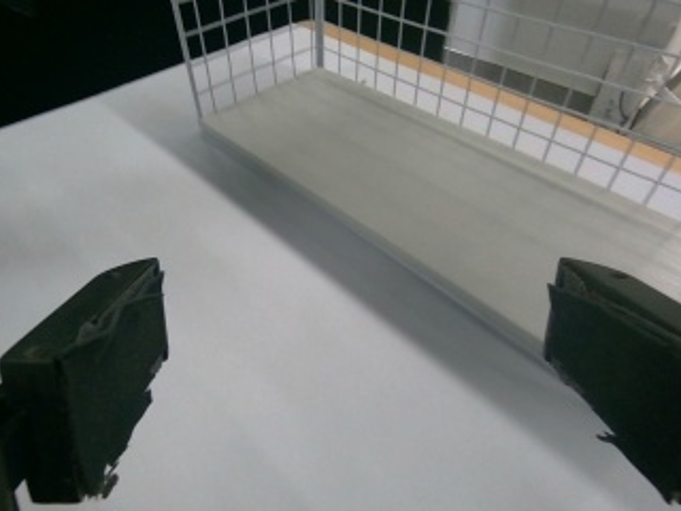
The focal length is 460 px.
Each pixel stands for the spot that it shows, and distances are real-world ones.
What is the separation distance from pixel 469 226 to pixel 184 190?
0.735 ft

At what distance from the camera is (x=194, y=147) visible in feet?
1.364

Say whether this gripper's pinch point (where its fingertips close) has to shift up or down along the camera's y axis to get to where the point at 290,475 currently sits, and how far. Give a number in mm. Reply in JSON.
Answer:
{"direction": "down", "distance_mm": 99}

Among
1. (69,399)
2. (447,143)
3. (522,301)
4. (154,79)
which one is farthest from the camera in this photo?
(154,79)

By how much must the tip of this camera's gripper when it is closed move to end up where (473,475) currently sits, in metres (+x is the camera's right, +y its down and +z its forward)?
(0.059, 0.097, 0.107)

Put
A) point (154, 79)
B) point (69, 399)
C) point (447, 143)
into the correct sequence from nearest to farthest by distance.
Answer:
point (69, 399), point (447, 143), point (154, 79)

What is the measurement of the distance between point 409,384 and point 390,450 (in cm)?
3.8

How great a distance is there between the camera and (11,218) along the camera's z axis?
0.351m

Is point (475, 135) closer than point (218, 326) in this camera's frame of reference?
No

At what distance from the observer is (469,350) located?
0.267 metres

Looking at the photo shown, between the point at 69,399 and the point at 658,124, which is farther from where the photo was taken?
the point at 658,124

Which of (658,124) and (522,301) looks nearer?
(522,301)

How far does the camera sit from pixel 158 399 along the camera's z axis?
0.247 meters

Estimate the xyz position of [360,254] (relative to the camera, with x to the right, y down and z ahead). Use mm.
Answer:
(13, -1, 321)

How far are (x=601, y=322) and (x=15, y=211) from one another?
1.357 ft

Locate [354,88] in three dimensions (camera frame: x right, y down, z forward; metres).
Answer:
(0.013, -0.164, 0.456)

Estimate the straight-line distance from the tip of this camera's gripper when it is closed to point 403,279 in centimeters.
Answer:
19.4

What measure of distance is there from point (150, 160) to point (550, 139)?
0.330m

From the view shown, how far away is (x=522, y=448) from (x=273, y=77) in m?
0.429

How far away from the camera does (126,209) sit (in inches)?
14.08

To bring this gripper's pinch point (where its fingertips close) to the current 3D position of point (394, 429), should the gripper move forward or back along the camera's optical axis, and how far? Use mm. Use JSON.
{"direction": "forward", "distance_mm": 123}

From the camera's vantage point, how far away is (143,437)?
0.763 feet

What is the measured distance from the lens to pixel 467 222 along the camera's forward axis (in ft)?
1.050

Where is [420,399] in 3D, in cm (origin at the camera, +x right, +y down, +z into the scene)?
(4.2, 7.6, 24.7)

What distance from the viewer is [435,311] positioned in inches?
11.23

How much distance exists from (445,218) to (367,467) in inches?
6.79

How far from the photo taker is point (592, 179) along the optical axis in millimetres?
365
